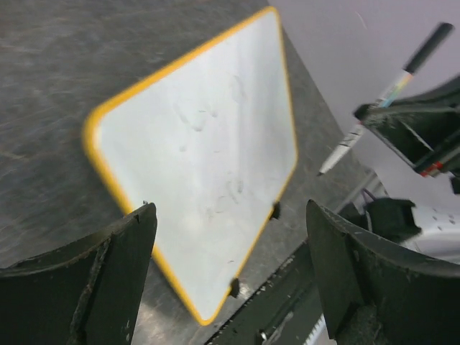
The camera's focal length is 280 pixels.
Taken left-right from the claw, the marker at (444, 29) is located 7.1in to the right.
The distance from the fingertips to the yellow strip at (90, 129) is 4.2in.
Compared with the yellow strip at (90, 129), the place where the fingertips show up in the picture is lower.
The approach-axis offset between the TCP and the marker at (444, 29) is 6.4in.
